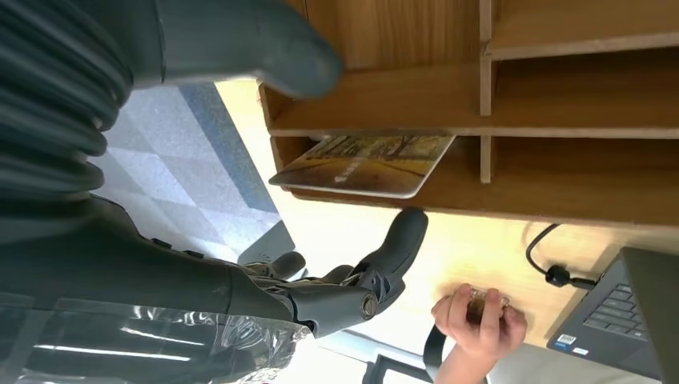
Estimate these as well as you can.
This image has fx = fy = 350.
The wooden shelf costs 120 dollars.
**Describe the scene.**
A dark robotic hand reaches near a wooden shelf unit with several compartments, one of which holds a flat item with a yellowish picture on it. A person's hand and part of a laptop are on the right, by a light wooden surface. A grey and blue checkered floor shows on the left.

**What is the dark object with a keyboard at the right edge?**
It is a laptop.

**What's the depth to the point at (364, 166) in cm?**
11.8 cm.

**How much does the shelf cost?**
120 dollars

**Calculate the distance from the point at (364, 166) to the surface at (422, 22). (Unit: cm)**
9.6 cm.

